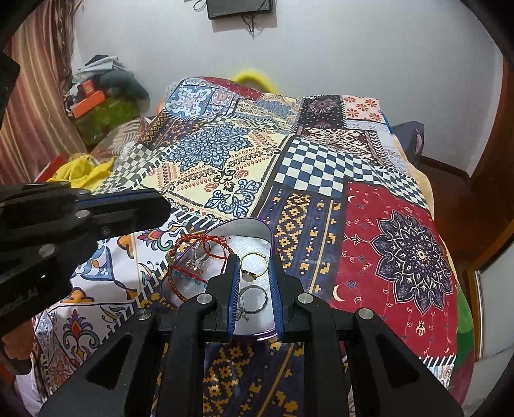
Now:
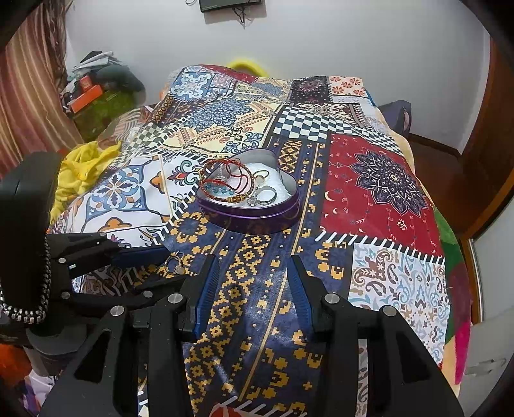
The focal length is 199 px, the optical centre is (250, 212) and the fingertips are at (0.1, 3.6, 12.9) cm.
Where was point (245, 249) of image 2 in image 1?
[222, 362]
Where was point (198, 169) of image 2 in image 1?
[174, 228]
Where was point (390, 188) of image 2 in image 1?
[415, 275]
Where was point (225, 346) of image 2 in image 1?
out of view
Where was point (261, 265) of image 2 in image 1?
[238, 387]
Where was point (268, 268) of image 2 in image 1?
[246, 393]
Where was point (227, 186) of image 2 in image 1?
[200, 280]
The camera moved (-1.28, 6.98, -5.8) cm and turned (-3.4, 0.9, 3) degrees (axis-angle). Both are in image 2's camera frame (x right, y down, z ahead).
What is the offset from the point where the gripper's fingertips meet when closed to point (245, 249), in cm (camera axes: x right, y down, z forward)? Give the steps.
Match in image 1: (222, 362)
Lens distortion: too large to triangulate
Depth by eye: about 17.7 cm
Right of the camera = (x - centre x) * depth / focal length = (245 - 250) * 17.7 / 199 = -0.4 cm
Down from the camera = (y - centre y) * depth / focal length = (249 - 212) * 17.7 / 199 = 3.3 cm
Offset = (right, down, depth) - fingertips = (-0.4, 3.3, 17.7) - (0.1, 3.6, 12.9) = (-0.5, -0.3, 4.8) cm
Between the fingers? no
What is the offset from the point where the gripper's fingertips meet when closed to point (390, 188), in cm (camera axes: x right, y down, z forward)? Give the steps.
Match in image 1: (415, 275)
Lens distortion: too large to triangulate
Depth by eye: about 19.1 cm
Right of the camera: about 16.5 cm
Down from the camera: about -2.8 cm
Offset = (right, down, depth) - fingertips = (16.5, -2.8, 19.1) - (0.1, 3.6, 12.9) = (16.4, -6.4, 6.2) cm
Between the fingers? no
